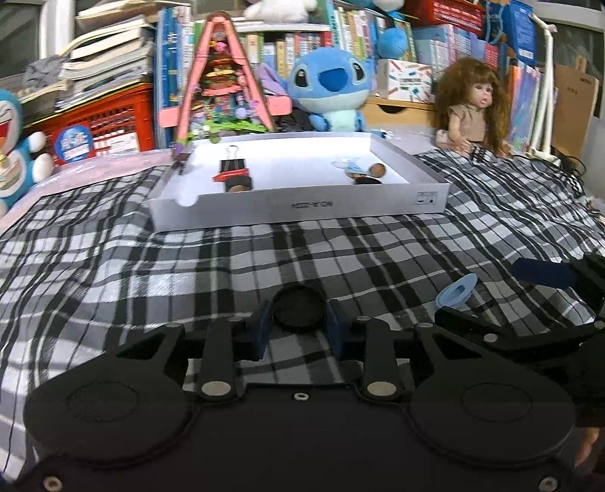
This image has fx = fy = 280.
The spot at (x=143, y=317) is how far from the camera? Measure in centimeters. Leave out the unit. 15.9
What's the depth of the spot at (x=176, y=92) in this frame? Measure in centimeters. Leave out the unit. 44.8
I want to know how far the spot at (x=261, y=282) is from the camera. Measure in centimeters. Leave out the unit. 19.3
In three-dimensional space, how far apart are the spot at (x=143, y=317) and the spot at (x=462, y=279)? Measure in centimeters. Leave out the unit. 21.7
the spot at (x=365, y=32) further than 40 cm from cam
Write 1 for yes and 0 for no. 1
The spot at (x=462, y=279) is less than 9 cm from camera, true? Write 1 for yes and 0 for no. 0
